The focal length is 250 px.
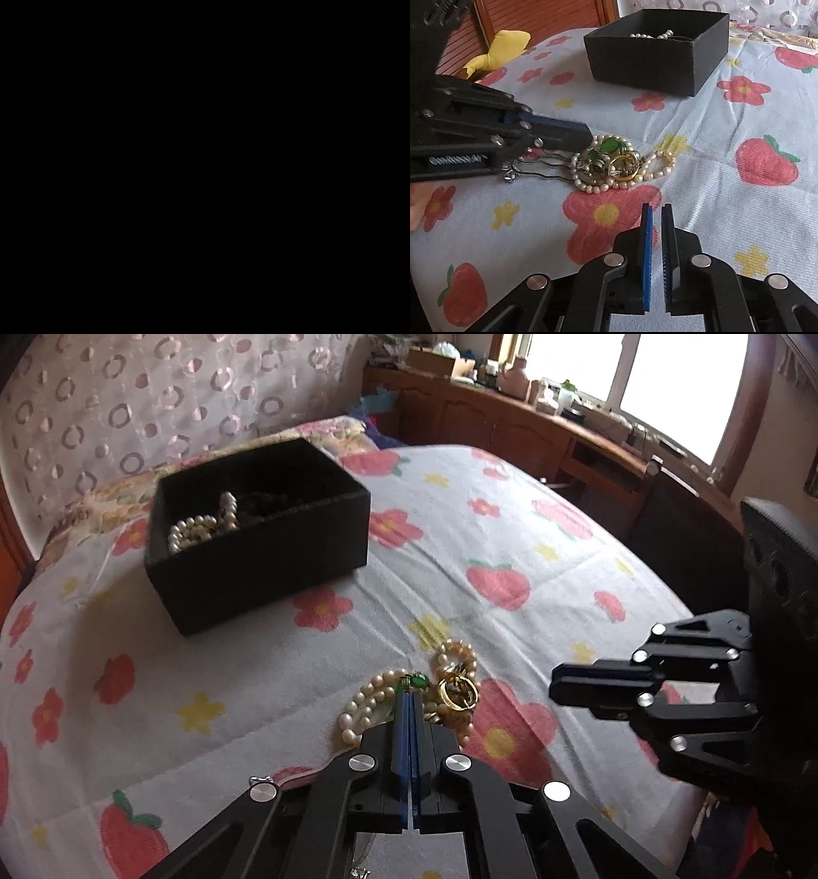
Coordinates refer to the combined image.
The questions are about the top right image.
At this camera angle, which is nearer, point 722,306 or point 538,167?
point 722,306

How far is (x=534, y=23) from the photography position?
2.974 feet

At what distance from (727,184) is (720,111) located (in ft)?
0.27

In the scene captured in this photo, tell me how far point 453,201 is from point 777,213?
26.3 centimetres

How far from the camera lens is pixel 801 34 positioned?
1.30 meters

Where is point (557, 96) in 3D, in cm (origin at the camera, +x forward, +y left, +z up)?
(27.6, 6.8, 8.0)

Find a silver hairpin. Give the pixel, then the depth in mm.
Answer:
(538, 167), 199 mm

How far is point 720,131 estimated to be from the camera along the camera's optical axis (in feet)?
0.59

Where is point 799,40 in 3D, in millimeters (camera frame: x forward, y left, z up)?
(831, -890, 623)

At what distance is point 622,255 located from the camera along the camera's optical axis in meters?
0.08

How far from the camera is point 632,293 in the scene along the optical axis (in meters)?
0.07

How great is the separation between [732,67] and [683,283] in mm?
258

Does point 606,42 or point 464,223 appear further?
point 606,42

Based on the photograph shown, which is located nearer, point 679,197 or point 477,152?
point 477,152

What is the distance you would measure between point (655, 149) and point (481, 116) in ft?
0.43

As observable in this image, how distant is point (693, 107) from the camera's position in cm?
20.9

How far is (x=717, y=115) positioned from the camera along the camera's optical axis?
7.66 inches

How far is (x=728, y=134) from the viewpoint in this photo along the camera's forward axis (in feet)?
0.58
